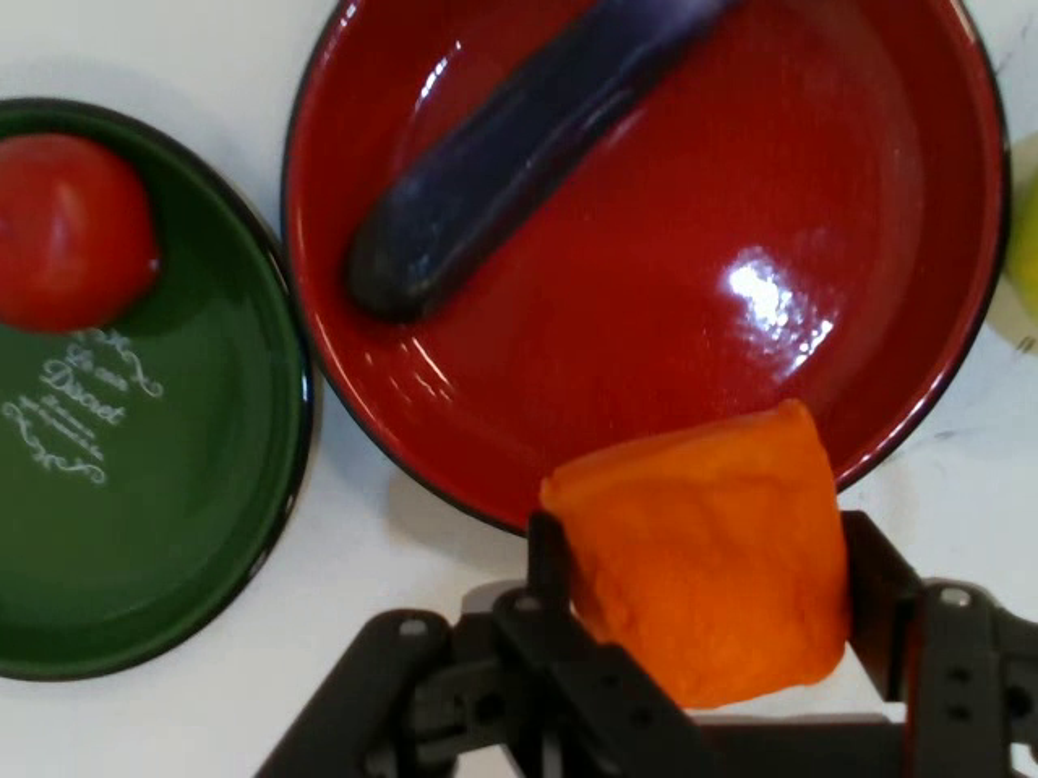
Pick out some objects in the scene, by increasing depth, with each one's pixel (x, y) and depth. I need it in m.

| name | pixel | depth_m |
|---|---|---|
| purple eggplant | [461, 200] | 0.339 |
| red tomato | [78, 247] | 0.344 |
| red plate | [811, 208] | 0.356 |
| green plate | [153, 461] | 0.400 |

